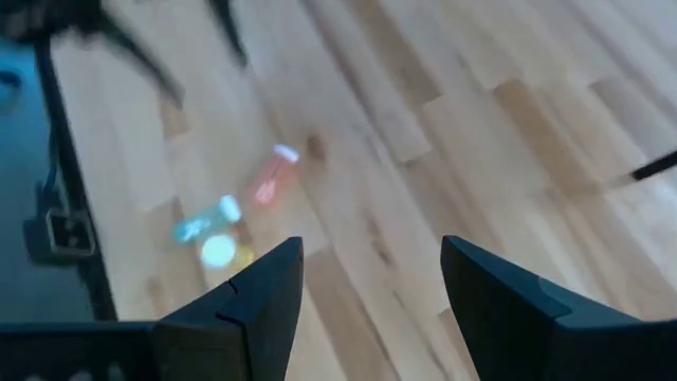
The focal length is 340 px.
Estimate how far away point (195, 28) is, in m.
0.426
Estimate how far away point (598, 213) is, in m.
0.328
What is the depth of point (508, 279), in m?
0.074
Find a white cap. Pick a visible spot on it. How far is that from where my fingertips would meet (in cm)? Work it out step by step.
Where the fingertips would meet: pixel (379, 250), depth ~ 10.9 cm
White cap: pixel (219, 248), depth ~ 34.5 cm
Ahead = object depth - fingertip depth = 34.5 - 10.9 = 23.6 cm
Right of the fingertips ~ -13.8 cm
Down from the fingertips ~ 3.8 cm
Total distance = sqrt(ahead**2 + right**2 + down**2) = sqrt(23.6**2 + (-13.8)**2 + 3.8**2) = 27.6 cm
